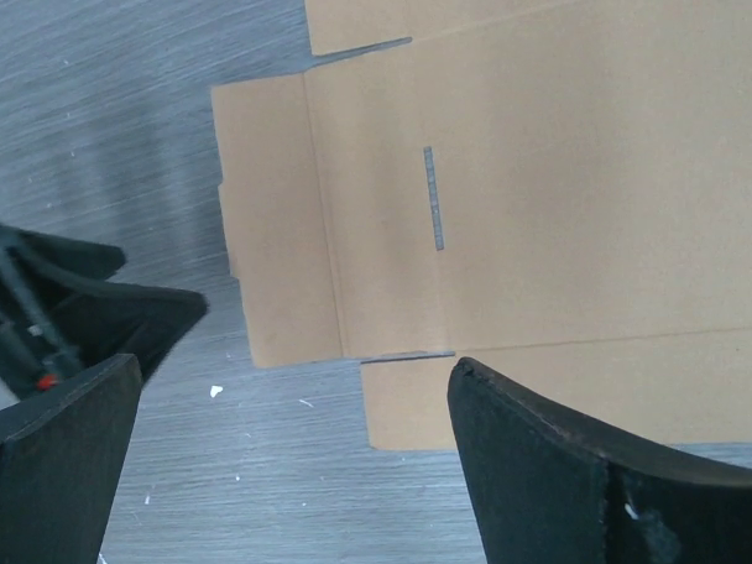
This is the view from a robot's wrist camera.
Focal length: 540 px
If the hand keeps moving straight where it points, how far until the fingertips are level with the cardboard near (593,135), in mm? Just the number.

167

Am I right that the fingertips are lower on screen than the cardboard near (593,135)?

Yes.

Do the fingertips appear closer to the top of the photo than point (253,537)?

Yes.

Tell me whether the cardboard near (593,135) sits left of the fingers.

No.

